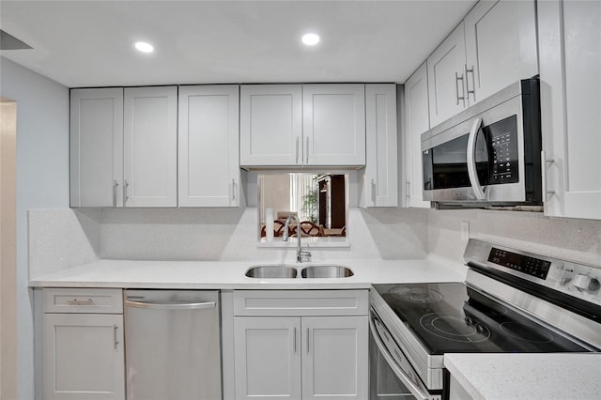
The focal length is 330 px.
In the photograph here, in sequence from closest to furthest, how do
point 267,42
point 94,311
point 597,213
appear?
1. point 597,213
2. point 267,42
3. point 94,311

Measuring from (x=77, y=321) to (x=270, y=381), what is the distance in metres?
1.24

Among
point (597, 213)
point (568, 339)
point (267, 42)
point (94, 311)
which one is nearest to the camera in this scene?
point (597, 213)

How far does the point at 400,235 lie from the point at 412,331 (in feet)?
4.63

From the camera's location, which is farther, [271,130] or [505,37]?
[271,130]

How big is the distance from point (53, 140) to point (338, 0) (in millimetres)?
2053

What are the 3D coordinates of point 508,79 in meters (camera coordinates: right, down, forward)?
(0.74, -0.43, 1.18)

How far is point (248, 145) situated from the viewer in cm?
229

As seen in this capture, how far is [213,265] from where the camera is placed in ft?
8.09

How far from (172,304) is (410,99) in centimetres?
199

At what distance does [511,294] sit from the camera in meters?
1.50

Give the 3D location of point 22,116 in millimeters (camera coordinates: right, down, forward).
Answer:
(-1665, -497, 1971)

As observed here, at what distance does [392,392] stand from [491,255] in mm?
842

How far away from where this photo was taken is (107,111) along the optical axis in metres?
2.36

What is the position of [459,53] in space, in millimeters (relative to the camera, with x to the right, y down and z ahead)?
(743, -686, 1537)

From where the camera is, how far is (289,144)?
2.29m

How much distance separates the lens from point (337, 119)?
2293mm

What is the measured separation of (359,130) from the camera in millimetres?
2291

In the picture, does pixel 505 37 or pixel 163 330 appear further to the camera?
pixel 163 330

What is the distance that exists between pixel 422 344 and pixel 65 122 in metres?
2.62

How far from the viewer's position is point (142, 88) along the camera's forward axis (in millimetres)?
2344

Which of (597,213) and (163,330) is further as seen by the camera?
(163,330)

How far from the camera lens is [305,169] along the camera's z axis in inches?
102
